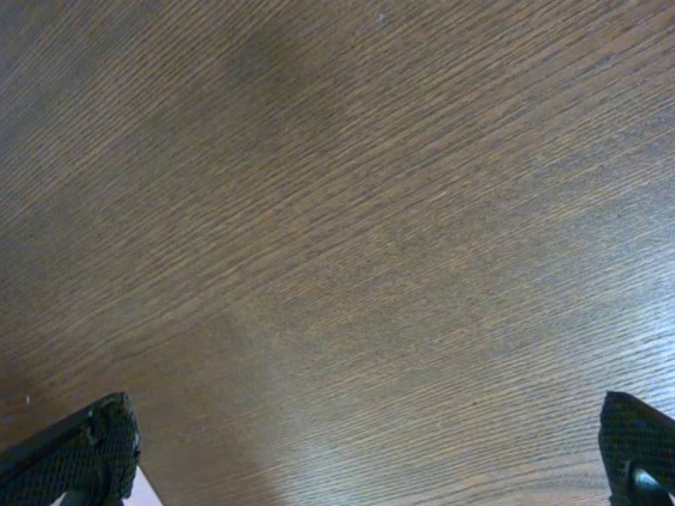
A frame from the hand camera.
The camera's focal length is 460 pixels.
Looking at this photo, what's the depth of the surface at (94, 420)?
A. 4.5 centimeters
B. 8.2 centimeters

B

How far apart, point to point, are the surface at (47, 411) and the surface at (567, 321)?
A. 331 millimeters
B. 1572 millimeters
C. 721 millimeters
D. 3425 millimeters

A

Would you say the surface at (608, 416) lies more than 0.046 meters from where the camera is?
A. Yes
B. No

A

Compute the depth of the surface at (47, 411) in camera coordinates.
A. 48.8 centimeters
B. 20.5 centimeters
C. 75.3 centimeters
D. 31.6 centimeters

D

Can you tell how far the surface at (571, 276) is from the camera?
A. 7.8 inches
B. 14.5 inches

A

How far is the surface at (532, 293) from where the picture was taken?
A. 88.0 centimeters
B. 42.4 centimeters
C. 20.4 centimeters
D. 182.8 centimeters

C

